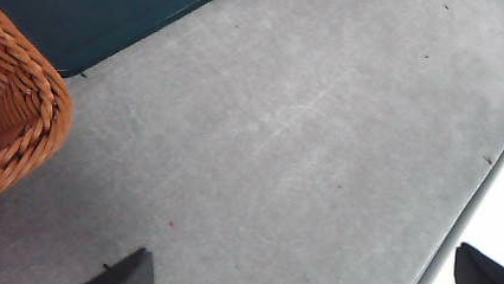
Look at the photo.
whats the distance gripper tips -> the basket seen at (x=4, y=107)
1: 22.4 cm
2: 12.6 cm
1
